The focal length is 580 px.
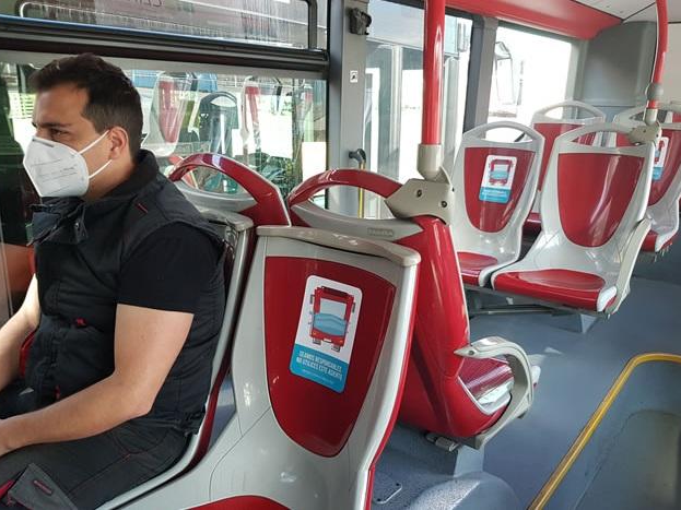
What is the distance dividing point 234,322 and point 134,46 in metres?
1.43

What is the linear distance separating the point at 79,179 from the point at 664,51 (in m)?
3.13

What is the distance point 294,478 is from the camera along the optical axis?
4.44ft

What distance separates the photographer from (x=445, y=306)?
4.95 ft

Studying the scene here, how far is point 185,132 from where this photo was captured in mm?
2857

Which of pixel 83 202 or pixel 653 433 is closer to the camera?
pixel 83 202

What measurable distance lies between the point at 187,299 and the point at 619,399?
8.51ft

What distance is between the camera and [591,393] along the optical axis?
2.88 metres

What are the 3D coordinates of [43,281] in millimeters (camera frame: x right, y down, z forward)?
(-717, 63, 1405)

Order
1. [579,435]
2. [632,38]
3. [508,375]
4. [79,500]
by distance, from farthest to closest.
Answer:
[632,38] → [579,435] → [508,375] → [79,500]

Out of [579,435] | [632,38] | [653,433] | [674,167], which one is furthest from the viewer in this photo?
[632,38]

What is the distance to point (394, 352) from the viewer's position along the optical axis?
1129 millimetres

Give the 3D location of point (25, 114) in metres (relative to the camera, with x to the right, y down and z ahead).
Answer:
(-1.15, -0.51, 2.13)

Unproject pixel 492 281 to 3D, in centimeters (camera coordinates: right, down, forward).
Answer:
(80, 14, 304)

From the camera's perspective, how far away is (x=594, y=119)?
450cm

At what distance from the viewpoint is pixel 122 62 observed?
2.34 meters

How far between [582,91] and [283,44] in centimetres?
455

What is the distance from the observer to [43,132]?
1364 mm

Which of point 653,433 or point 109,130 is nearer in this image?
point 109,130

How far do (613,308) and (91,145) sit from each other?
245 centimetres

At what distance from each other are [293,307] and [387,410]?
13.9 inches

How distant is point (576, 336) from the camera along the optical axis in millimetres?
3528

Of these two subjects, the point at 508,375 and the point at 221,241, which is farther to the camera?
the point at 508,375
